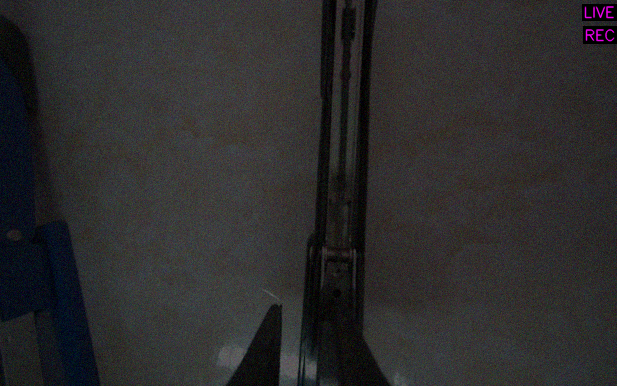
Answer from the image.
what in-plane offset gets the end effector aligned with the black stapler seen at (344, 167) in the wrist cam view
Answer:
right by 1.9 centimeters / up by 5.2 centimeters
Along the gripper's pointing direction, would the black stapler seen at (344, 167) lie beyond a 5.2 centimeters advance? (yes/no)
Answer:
no
